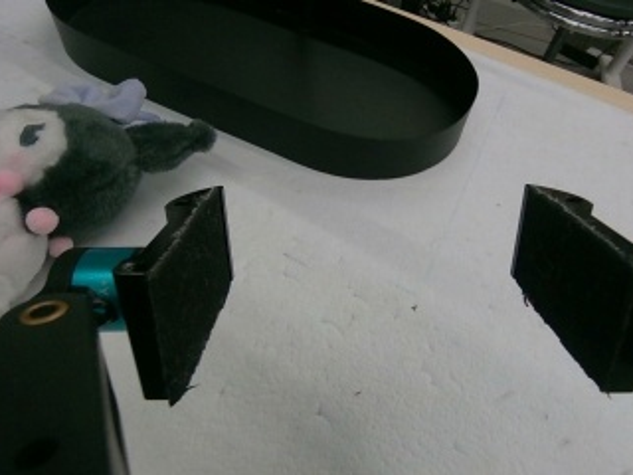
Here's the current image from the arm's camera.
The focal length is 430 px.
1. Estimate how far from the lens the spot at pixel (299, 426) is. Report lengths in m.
0.159m
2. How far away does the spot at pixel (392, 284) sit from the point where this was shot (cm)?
20.3cm
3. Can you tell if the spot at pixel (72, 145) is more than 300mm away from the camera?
nope
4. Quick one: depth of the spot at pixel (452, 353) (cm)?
18.3cm
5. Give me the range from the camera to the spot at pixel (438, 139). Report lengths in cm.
24.0cm
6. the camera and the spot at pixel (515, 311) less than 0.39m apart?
yep
